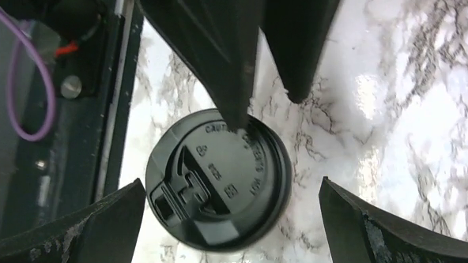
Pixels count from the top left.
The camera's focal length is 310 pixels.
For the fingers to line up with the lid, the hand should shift 0.8 centimetres left.
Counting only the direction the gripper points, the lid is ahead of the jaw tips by 1.8 centimetres.
